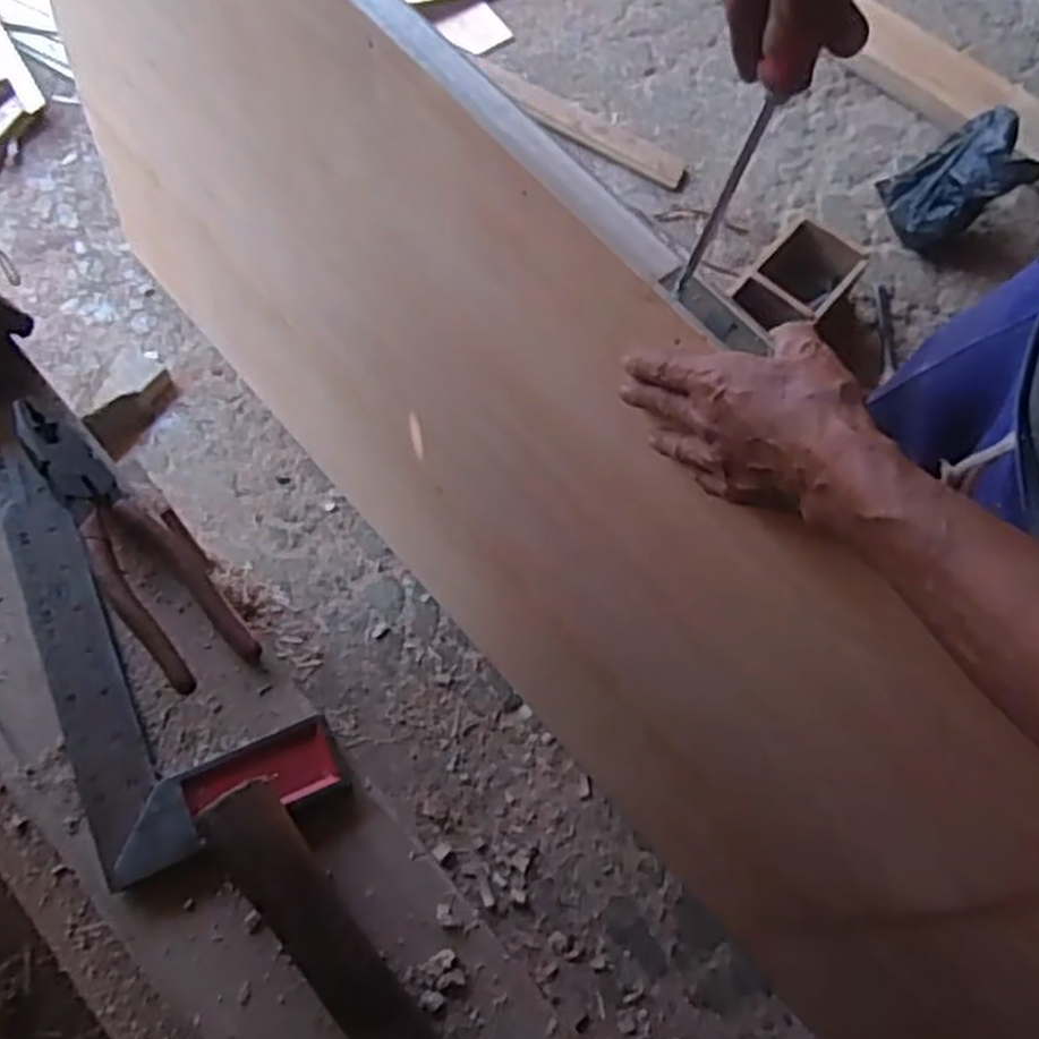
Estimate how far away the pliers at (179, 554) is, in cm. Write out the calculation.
Opposite edges: (15, 403), (196, 686)
Physical size across the view: about 18.2 cm
Size in pixels = sqrt((196 - 15)^2 + (686 - 403)^2) = 336 px
Focal length: about 900 px
Depth = focal length * physical size / size in pixels = 900 * 18.2 / 336 = 48.8 cm
